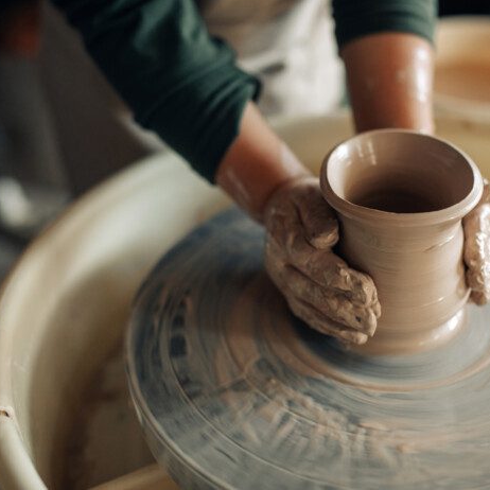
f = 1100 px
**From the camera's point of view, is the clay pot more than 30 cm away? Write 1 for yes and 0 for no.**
1

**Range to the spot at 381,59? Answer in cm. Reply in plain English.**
Somewhere near 74.6 cm.

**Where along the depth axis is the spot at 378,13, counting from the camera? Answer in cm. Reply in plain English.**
The spot at 378,13 sits about 75.0 cm away.

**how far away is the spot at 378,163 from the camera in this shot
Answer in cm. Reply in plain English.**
68.0 cm from the camera.

